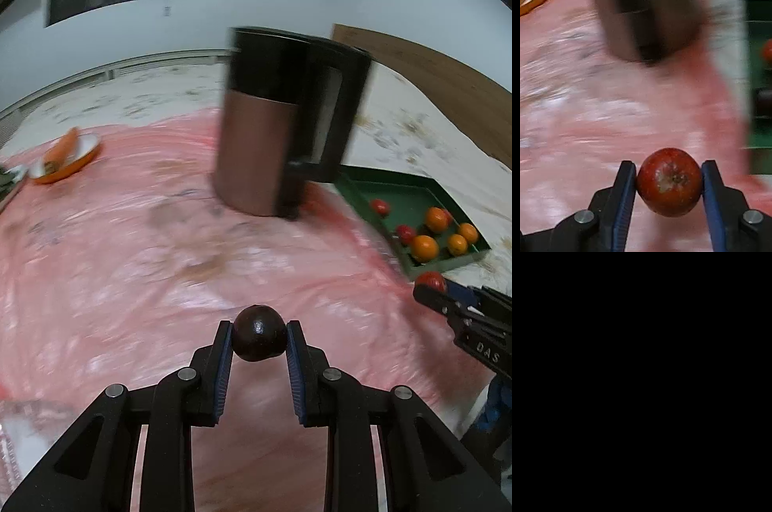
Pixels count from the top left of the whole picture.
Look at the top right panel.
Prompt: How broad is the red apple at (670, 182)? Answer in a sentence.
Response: The red apple at (670, 182) has a width of 27 millimeters.

